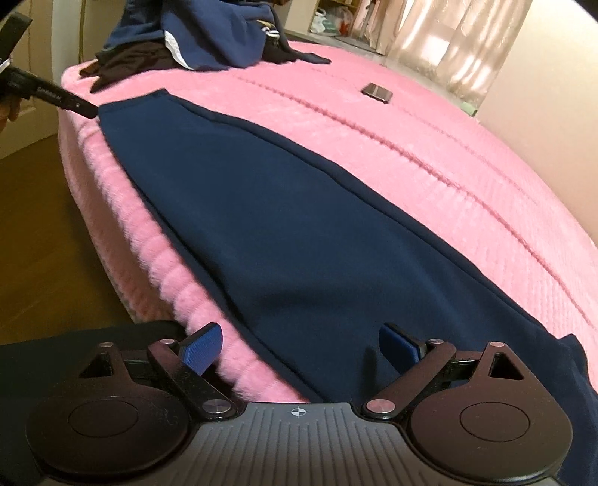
The surface at (225, 96) farther than the surface at (347, 215) by? A rough figure will do. The surface at (225, 96) is 15 centimeters farther back.
The surface at (437, 45) farther than the surface at (421, 274) by? A rough figure will do. The surface at (437, 45) is 131 centimeters farther back.
The surface at (366, 37) farther than the surface at (458, 340) by? A rough figure will do. The surface at (366, 37) is 155 centimeters farther back.
Give the 3D distance separating the surface at (347, 215) and the surface at (421, 274). A rough figure will do. I'd say 8 centimeters.
Estimate how far from the lens the surface at (336, 294) is. A rough figure will do. I'd estimate 19 centimeters.
The surface at (458, 340) to the surface at (336, 294), how far? A rough figure will do. Roughly 11 centimeters.
how far away is the surface at (366, 37) from the surface at (225, 96)
A rough figure will do. Looks like 218 centimeters.
